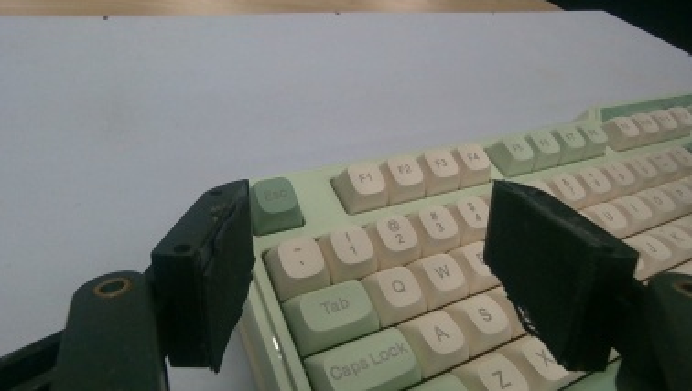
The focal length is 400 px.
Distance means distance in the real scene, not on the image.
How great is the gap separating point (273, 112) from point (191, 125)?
5.1 cm

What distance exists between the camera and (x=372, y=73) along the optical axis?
305mm

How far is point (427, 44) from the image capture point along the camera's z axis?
365 millimetres

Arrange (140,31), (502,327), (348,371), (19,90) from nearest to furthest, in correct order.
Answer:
(348,371), (502,327), (19,90), (140,31)

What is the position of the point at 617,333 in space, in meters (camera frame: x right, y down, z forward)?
(0.049, 0.025, 0.072)

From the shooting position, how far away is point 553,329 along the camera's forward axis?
3.11 inches

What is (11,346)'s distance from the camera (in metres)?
0.126

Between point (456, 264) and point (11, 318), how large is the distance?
159mm

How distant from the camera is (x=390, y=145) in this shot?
0.245m

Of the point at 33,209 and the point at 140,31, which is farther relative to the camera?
the point at 140,31

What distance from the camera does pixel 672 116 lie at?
9.97 inches

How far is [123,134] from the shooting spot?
20.8cm

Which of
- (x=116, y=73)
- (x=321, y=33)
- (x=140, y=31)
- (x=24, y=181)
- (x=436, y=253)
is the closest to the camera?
(x=436, y=253)

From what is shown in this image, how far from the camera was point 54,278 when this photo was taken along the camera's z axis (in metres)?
0.145

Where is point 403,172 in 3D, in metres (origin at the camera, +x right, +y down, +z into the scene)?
(0.024, -0.009, 0.166)

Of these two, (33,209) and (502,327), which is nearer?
(502,327)

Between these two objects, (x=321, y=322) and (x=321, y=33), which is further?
(x=321, y=33)

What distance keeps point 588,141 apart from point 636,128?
0.135 feet

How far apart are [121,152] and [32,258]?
0.069 metres

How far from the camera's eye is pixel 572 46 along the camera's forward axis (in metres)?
0.426

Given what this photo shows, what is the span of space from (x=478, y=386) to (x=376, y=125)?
17.5cm

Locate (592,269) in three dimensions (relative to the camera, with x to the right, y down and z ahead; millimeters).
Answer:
(43, 13, 71)

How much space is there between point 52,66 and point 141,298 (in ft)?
0.829
